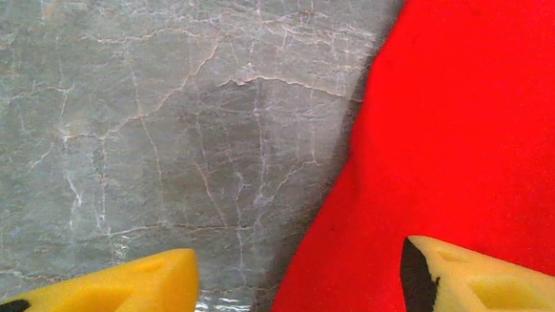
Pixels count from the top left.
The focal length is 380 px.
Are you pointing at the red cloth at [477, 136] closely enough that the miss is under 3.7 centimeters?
no
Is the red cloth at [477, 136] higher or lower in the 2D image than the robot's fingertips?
The red cloth at [477, 136] is higher in the 2D image.
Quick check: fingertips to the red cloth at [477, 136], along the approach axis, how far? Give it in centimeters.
About 6.1 centimeters, forward only.
